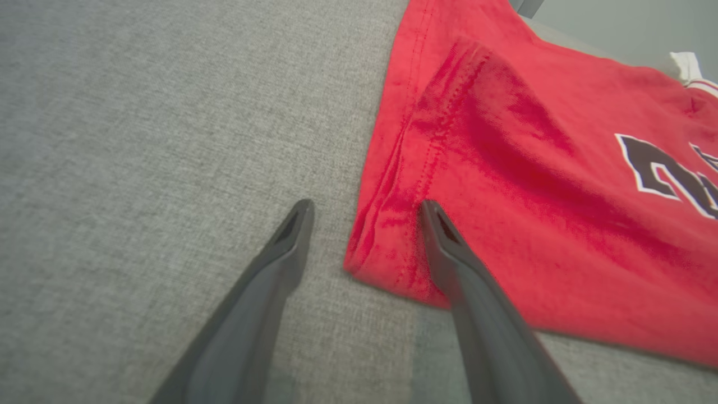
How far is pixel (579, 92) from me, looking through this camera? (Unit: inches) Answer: The depth is 7.0 in.
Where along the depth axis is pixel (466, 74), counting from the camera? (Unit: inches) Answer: Roughly 4.3 in.
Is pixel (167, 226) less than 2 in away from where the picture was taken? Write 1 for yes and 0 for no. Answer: 0
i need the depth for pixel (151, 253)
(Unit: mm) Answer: Depth: 80 mm.
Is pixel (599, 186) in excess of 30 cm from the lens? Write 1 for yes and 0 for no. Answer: 0
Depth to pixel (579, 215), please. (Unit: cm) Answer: It's 11.2 cm away.
